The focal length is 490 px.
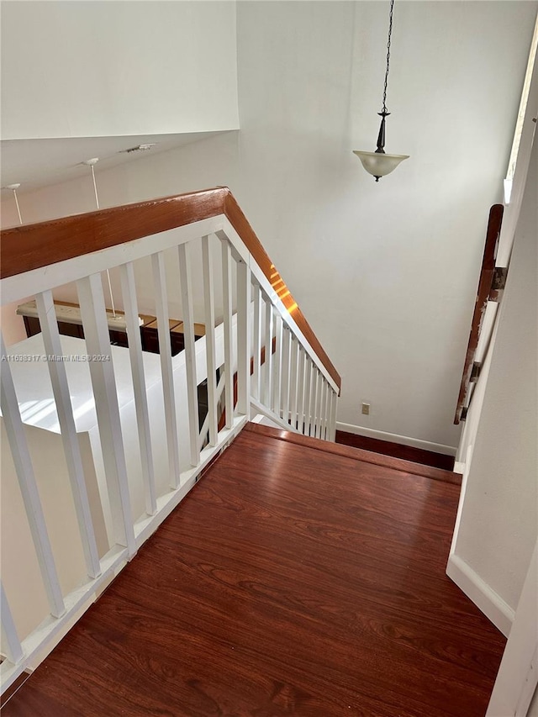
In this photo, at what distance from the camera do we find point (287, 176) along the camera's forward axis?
3.85 meters

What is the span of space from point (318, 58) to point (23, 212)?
116 inches

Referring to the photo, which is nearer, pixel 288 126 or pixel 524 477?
pixel 524 477

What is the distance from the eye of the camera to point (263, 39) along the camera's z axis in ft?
11.6

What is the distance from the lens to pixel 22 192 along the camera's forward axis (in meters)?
4.07

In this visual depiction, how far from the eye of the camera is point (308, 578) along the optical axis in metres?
1.23

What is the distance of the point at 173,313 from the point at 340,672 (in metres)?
4.00

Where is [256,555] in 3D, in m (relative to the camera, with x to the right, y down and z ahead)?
(-0.03, 0.52, 1.29)

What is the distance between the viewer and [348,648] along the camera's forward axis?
1.07 metres

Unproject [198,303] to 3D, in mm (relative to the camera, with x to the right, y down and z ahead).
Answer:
(-662, -524, 4605)

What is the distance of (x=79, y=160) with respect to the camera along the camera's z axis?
304 centimetres

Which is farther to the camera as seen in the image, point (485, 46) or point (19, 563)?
point (485, 46)

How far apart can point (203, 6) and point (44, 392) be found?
2.62m

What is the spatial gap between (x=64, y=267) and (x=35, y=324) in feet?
15.4

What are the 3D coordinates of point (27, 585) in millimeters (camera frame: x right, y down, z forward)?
(-1050, 987, 2121)

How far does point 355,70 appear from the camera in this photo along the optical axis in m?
3.38

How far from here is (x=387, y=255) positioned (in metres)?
3.83

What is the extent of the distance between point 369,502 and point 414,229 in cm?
271

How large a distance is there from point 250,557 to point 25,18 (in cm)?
207

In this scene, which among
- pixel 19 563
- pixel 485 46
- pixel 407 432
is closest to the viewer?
pixel 19 563

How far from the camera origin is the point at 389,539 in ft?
4.46

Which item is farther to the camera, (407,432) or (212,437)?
(407,432)

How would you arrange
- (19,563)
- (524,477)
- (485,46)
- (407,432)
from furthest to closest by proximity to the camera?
(407,432)
(485,46)
(19,563)
(524,477)
